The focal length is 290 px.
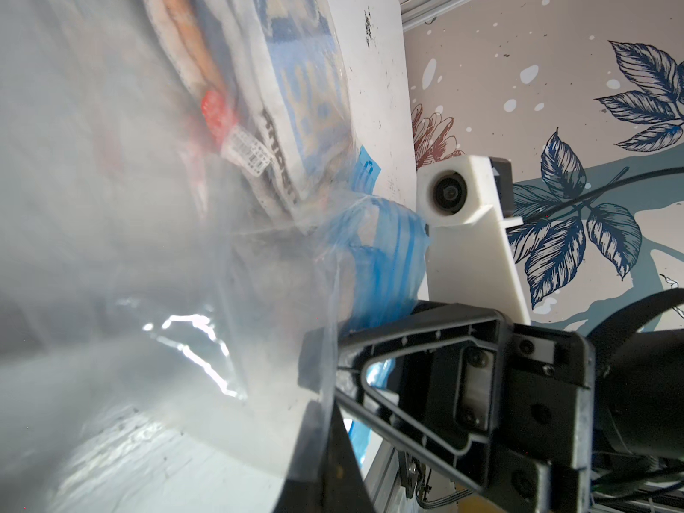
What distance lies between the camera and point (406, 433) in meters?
0.108

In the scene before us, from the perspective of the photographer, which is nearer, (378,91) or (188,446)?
(188,446)

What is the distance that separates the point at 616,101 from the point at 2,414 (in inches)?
32.10

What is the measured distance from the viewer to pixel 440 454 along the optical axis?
0.371ft

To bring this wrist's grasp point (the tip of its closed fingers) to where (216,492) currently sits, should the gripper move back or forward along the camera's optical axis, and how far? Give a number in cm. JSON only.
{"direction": "forward", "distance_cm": 2.7}

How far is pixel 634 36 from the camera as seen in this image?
545mm

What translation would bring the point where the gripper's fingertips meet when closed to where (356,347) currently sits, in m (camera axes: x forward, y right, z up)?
(0.001, 0.012, 0.020)

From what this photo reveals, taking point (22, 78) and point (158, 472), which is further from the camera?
point (158, 472)

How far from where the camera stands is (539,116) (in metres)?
0.608

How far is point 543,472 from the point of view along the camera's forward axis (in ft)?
0.361

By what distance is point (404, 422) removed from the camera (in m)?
0.106

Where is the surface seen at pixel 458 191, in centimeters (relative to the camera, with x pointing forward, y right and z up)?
(15.5, 6.0, 3.2)

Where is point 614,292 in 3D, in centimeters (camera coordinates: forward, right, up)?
(57.6, 50.1, -6.1)

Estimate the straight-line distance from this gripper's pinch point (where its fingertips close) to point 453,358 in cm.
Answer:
6.3

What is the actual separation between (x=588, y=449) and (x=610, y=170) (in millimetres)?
634

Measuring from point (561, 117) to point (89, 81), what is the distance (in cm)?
74.4

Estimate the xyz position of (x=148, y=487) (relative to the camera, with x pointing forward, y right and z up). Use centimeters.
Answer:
(9.8, -6.8, -7.6)

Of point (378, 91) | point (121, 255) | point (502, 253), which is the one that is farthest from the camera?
point (378, 91)

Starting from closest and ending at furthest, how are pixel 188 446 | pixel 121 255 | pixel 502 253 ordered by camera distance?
pixel 121 255
pixel 188 446
pixel 502 253

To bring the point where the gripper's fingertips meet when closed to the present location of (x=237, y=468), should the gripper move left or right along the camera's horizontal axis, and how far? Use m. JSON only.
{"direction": "left", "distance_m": 0.042}

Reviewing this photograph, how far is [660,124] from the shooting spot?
1.745 ft

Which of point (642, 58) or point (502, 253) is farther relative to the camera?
point (642, 58)

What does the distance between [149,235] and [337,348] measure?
3.03 inches

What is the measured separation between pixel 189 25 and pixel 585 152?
2.315 ft

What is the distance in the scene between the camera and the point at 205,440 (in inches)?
4.71

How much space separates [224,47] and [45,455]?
0.144 metres

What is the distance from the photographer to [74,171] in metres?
0.080
